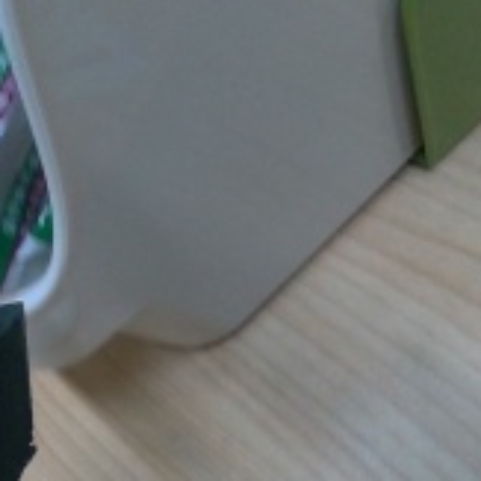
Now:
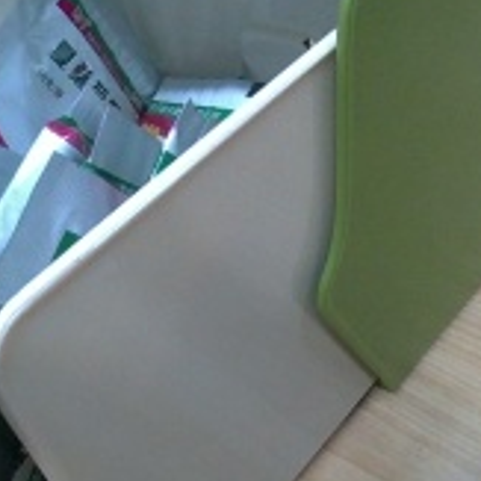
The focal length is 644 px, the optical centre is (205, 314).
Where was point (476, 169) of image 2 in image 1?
out of view
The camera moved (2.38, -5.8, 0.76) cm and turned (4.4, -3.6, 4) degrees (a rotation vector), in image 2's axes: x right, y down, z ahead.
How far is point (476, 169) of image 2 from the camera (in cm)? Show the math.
Match in image 1: out of view, so can't triangulate
Estimated depth ≈ 16.4 cm
